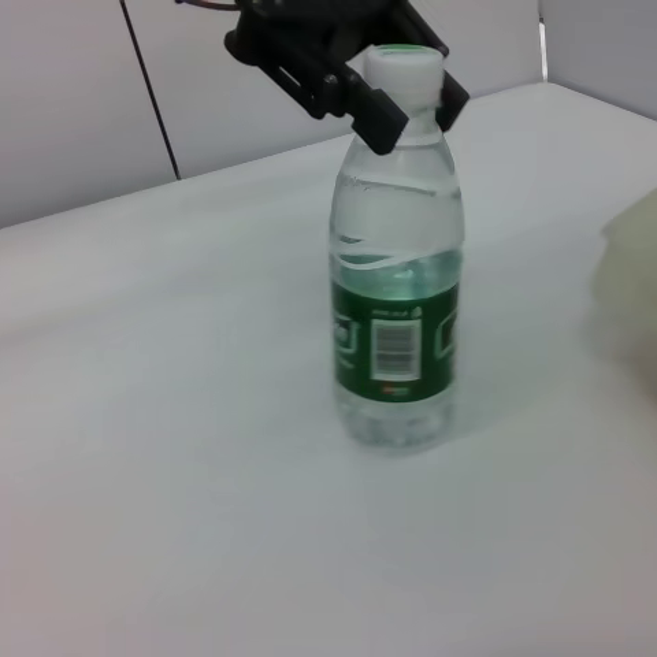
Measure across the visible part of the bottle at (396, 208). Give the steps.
Physical size ≈ 18.9 cm
Opposite edges: (396, 45), (396, 449)
Apparent size = 449 - 45 = 404 px
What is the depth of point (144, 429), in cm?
46.0
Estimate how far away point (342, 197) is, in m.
0.350
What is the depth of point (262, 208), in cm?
72.3
